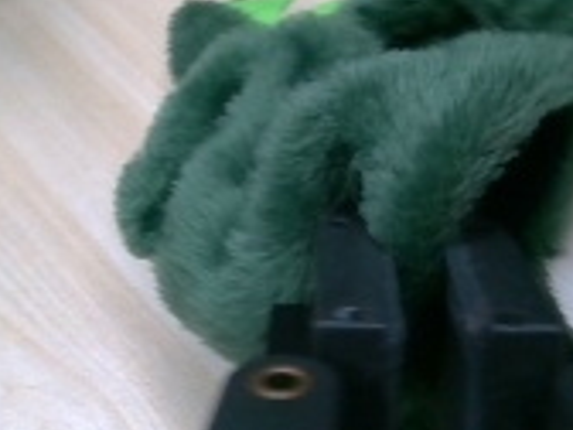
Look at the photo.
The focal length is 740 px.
Comparing how far pixel <11, 288> and pixel <571, 121> are from the camera, the farther is pixel <11, 288>.
Of the pair pixel <59, 418> and pixel <216, 230>, the one farther out is pixel <59, 418>.
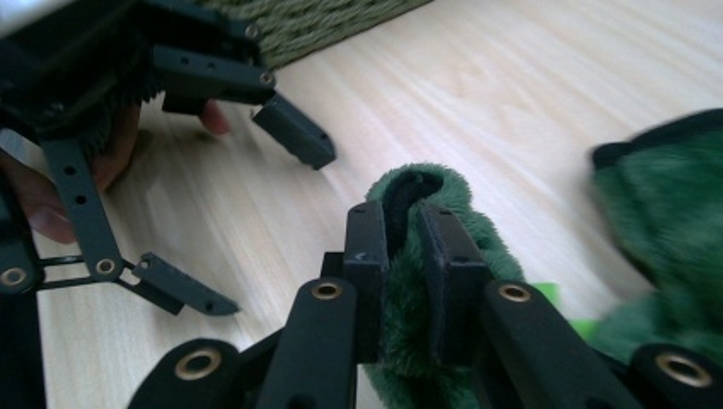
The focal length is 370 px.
Comparing how far pixel <355, 200> and pixel <481, 290> are from the camera, the farther is pixel <355, 200>.
Of the pair pixel <662, 283> and pixel <299, 254>, the one farther out is pixel <299, 254>.
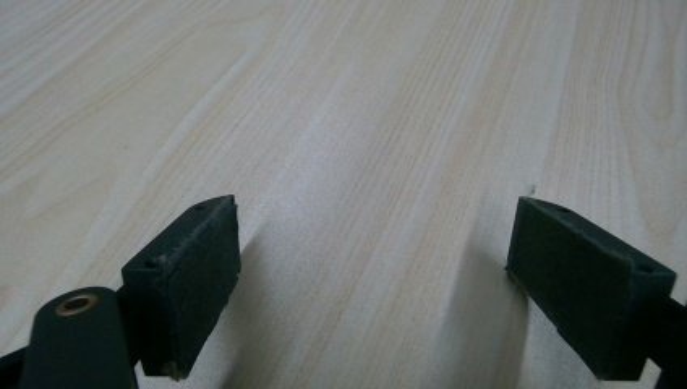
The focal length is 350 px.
Comparing how far pixel <329, 373> and pixel <613, 305> are from the camera, the farther is pixel <329, 373>.
Of the pair pixel <164, 99> and pixel <569, 230>, the one farther out is pixel <164, 99>.
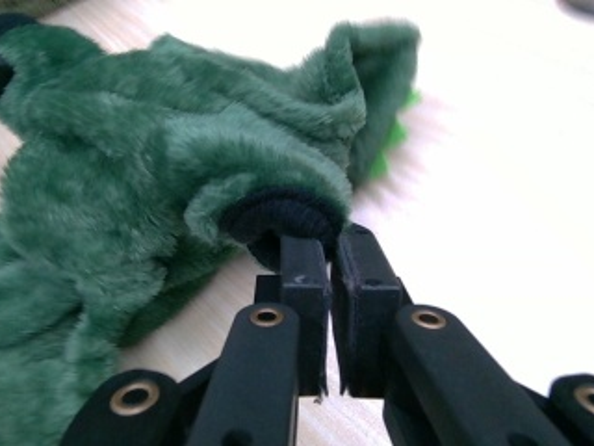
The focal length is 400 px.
Comparing how far pixel <424, 95> and pixel <470, 190> are from the camera, the farther is pixel <424, 95>.
Of the pair pixel <310, 292> and pixel <433, 300>, the one farther out is pixel <433, 300>.
